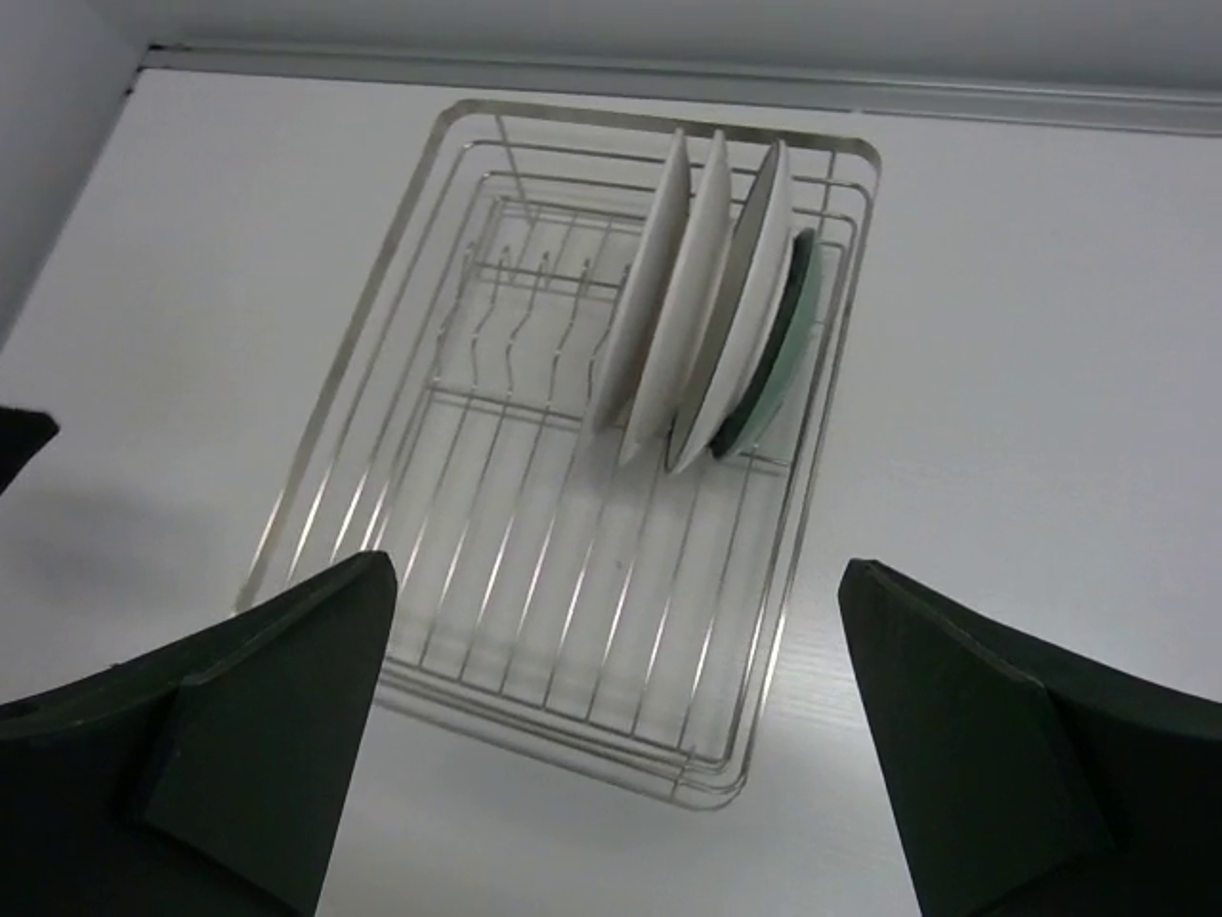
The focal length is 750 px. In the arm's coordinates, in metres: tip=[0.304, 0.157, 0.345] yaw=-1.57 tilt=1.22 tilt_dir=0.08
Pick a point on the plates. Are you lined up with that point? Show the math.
Plates: at (697, 306)
Where the gripper would land, going straight down: (725, 693)
Error right in the image ≈ 0.005 m (measured parallel to the ground, though from here the point appears left of the landing spot)
Error up in the image ≈ 0.177 m
Image right, in the arm's axes = (cos(yaw), sin(yaw)) = (cos(-1.57), sin(-1.57)) = (0.001, -1.000)
Image up, in the arm's axes = (-sin(yaw), cos(yaw)) = (1.000, 0.001)
Move = error right · image right + error up · image up = 0.005 · (0.001, -1.000) + 0.177 · (1.000, 0.001) = (0.177, -0.005) m
Goal = tip + move = (0.304, 0.157) + (0.177, -0.005) = (0.481, 0.152) m
Length of the move = √(0.177² + (-0.005)²) = 0.177 m
Lined up (within 0.02 m)? 0.177 ≥ 0.02, so no
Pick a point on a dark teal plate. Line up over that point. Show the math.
Dark teal plate: at (793, 344)
Where the gripper would land, going straight down: (725, 693)
Error right in the image ≈ 0.053 m
Error up in the image ≈ 0.168 m
Image right, in the arm's axes = (cos(yaw), sin(yaw)) = (cos(-1.57), sin(-1.57)) = (0.001, -1.000)
Image up, in the arm's axes = (-sin(yaw), cos(yaw)) = (1.000, 0.001)
Move = error right · image right + error up · image up = 0.053 · (0.001, -1.000) + 0.168 · (1.000, 0.001) = (0.168, -0.053) m
Goal = tip + move = (0.304, 0.157) + (0.168, -0.053) = (0.472, 0.104) m
Length of the move = √(0.168² + (-0.053)²) = 0.176 m
Lined up before the move (within 0.02 m)? 0.176 ≥ 0.02, so no
